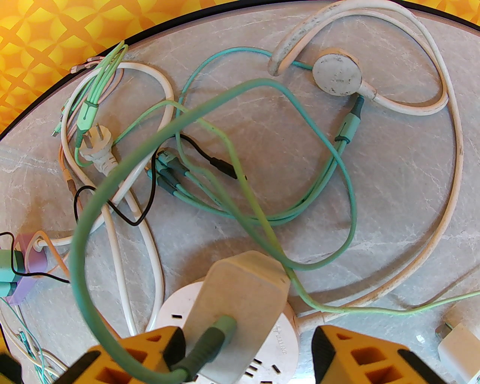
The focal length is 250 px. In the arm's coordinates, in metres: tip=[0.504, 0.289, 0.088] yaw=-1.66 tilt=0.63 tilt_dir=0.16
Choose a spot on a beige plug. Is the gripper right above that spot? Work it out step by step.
Beige plug: pixel (240, 291)
Where the gripper would land: (248, 331)
Gap right in the image ≈ -0.002 m
Gap up in the image ≈ 0.017 m
Image right, in the arm's axes = (cos(yaw), sin(yaw)) = (cos(-1.66), sin(-1.66)) = (-0.089, -0.996)
Image up, in the arm's axes = (-sin(yaw), cos(yaw)) = (0.996, -0.089)
Move = gap right · image right + gap up · image up = -0.002 · (-0.089, -0.996) + 0.017 · (0.996, -0.089) = (0.017, 0.000) m
Target = tip + move = (0.504, 0.289) + (0.017, 0.000) = (0.521, 0.289) m
Distance to move = √(0.017² + 0.000²) = 0.017 m
Lined up (within 0.02 m)? 0.017 < 0.02, so yes
